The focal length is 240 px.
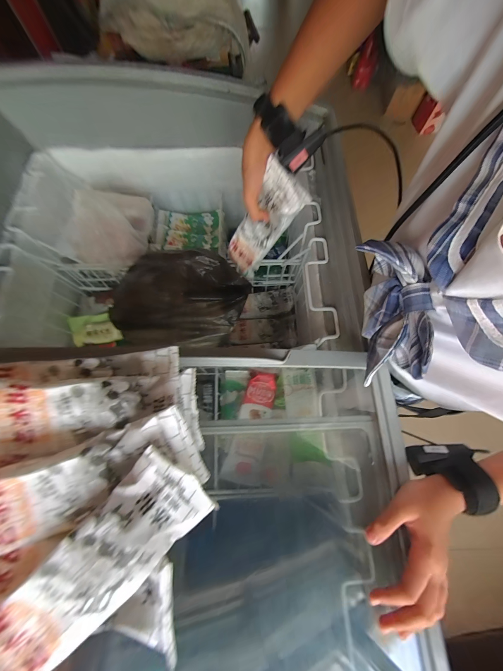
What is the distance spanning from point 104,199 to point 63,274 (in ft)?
0.619

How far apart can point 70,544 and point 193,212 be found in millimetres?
649

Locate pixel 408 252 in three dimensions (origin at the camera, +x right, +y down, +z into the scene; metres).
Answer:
(0.140, -0.074, 0.212)

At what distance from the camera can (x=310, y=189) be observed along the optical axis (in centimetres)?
47.5

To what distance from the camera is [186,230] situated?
0.587 m

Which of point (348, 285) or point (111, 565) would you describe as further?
point (348, 285)

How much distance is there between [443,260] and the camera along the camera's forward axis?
0.177m

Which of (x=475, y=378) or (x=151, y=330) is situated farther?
(x=151, y=330)

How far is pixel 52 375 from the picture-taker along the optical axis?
0.227 meters

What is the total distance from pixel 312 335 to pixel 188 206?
1.500 feet

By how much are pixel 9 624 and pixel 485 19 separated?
0.504 m

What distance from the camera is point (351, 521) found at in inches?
12.03

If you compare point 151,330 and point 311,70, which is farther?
point 151,330

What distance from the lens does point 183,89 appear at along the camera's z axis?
407 millimetres

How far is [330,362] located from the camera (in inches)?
12.16

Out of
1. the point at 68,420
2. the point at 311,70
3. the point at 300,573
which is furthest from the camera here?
the point at 300,573

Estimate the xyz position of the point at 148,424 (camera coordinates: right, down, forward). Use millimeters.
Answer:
(-85, 73, 197)

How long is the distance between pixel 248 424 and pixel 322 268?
293 millimetres

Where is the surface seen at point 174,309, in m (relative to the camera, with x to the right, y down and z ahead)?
(-0.123, -0.041, 0.381)

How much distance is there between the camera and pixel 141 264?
1.396 feet

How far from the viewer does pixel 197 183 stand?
1.800 ft

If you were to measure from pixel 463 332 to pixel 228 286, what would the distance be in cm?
31.2

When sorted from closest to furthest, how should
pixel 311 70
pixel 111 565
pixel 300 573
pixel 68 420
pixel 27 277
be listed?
pixel 111 565
pixel 68 420
pixel 311 70
pixel 27 277
pixel 300 573
